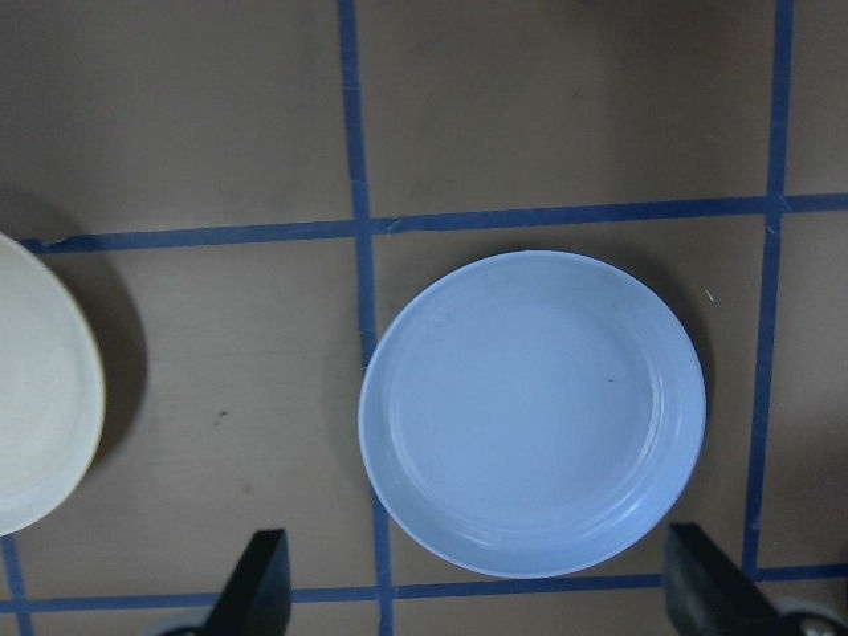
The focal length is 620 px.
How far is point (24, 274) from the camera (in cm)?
33.5
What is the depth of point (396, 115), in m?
0.318
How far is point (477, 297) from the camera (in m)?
0.328
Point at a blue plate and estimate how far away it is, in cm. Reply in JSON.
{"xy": [534, 403], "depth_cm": 34.7}
